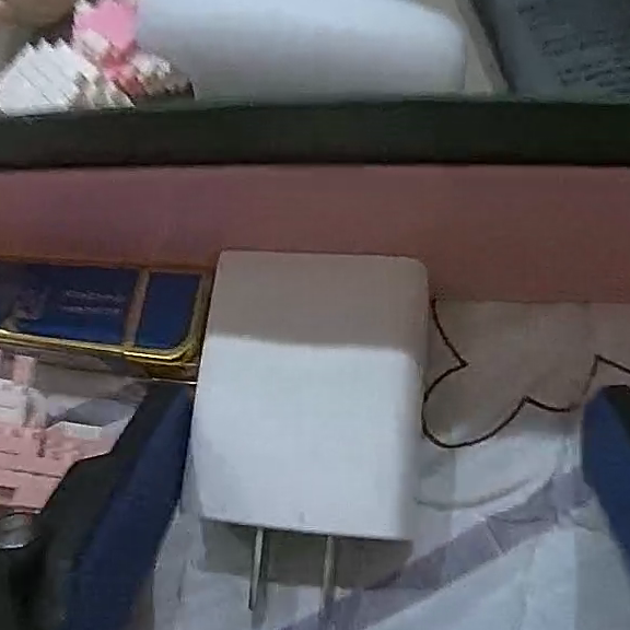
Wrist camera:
Turn the photo upside down with a half-turn. Is the white block model located at column 61, row 86 then to the left or right of the white plug charger located at column 307, row 406?
Answer:
right
Which of the white plug charger located at column 307, row 406 or the white block model located at column 61, row 86 leaves more empty space between itself and the bottom of the image?
Answer:
the white block model
Which vertical edge of the frame is not the closest one to the white block model located at column 61, row 86, left or right?
Answer:
right
